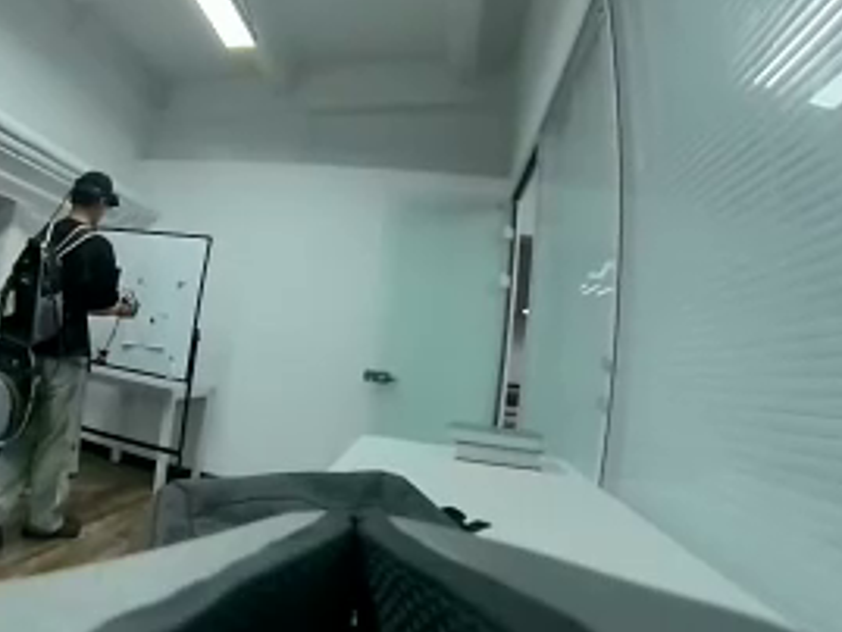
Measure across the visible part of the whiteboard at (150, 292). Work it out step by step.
Physical size: about 90.3 cm
Endpoints: (139, 372), (159, 232)
Size in pixels = sqrt((159 - 139)^2 + (372 - 232)^2) = 141 px
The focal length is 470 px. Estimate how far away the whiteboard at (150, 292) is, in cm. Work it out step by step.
Depth = focal length * physical size / size in pixels = 470 * 90.3 / 141 = 301.0 cm
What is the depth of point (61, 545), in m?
1.899
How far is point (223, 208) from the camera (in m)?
3.647
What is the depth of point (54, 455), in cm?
200.1
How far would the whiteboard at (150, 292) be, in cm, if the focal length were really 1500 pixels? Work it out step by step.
Depth = focal length * physical size / size in pixels = 1500 * 90.3 / 141 = 960.6 cm
